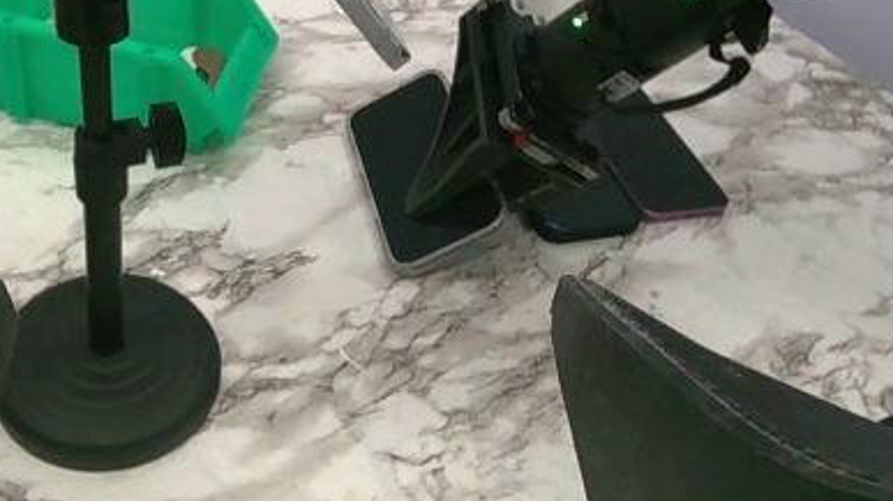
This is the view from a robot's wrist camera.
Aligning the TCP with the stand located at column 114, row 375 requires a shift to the left.
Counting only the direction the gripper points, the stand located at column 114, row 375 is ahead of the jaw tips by 5.0 inches.
